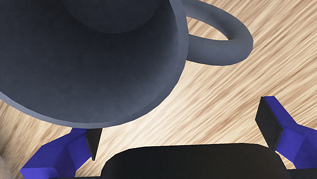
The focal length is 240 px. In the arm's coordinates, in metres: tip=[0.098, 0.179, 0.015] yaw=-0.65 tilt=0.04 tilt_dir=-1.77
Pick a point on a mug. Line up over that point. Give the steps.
Mug: pixel (105, 55)
Spot straight below the gripper: (171, 63)
Gap right in the picture ≈ -0.040 m
Gap up in the picture ≈ 0.028 m
Picture right, in the arm's axes = (cos(yaw), sin(yaw)) = (cos(-0.65), sin(-0.65)) = (0.796, -0.605)
Picture up, in the arm's axes = (-sin(yaw), cos(yaw)) = (0.605, 0.796)
Move = gap right × picture right + gap up × picture up = -0.040 × (0.796, -0.605) + 0.028 × (0.605, 0.796) = (-0.015, 0.046) m
Goal = tip + move = (0.098, 0.179) + (-0.015, 0.046) = (0.083, 0.225) m
Distance to move = √((-0.015)² + 0.046²) = 0.048 m
Lined up before the move (within 0.02 m)? 0.048 ≥ 0.02, so no
